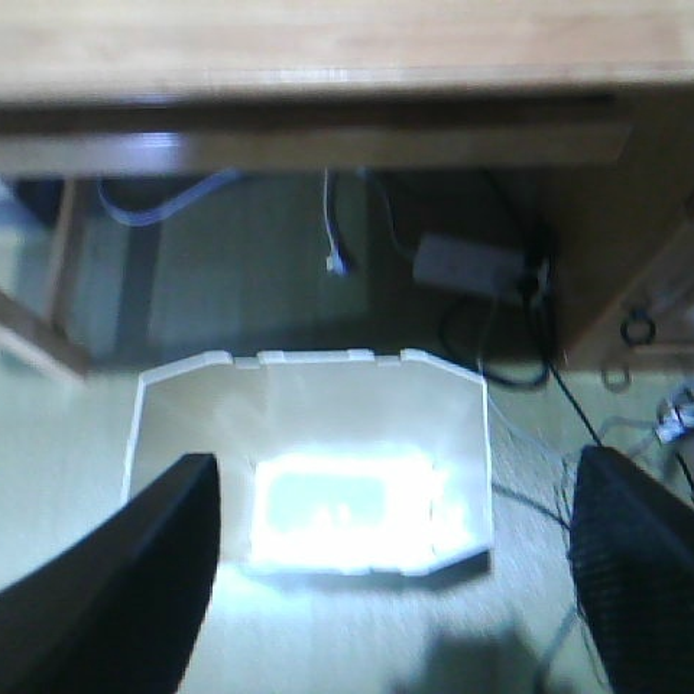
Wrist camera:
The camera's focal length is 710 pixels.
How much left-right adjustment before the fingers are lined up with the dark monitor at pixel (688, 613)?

right 30 millimetres

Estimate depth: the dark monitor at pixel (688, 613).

about 78 millimetres

